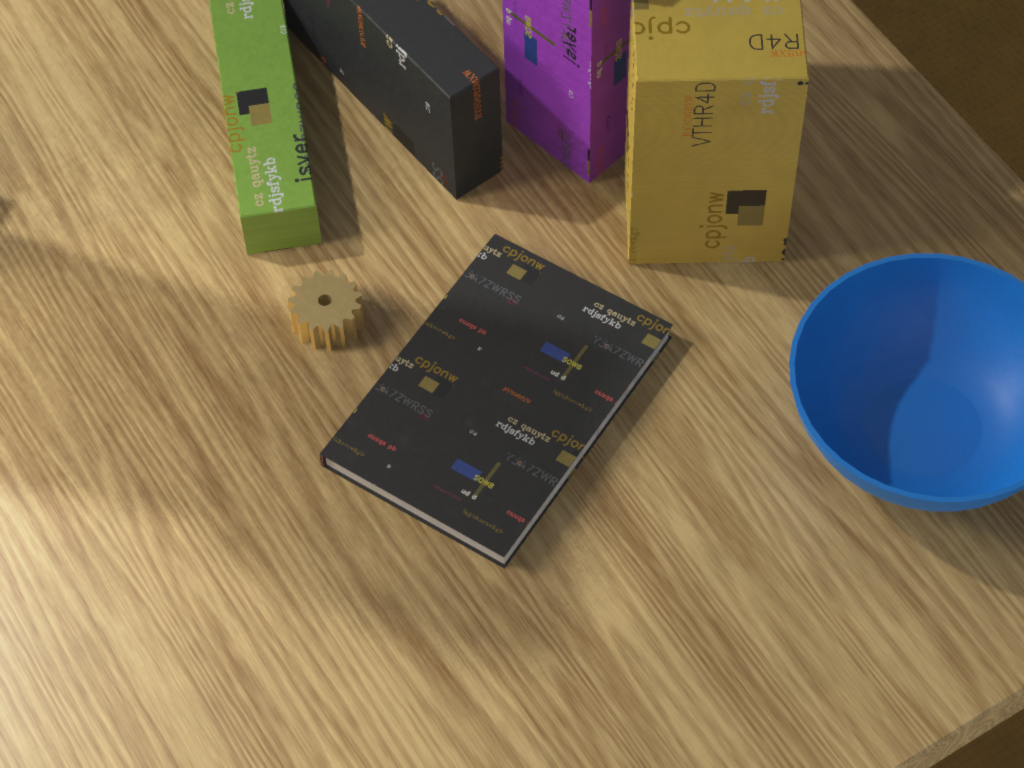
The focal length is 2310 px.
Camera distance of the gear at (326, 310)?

1.31m

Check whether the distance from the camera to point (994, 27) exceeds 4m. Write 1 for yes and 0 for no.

0

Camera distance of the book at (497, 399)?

1.28m

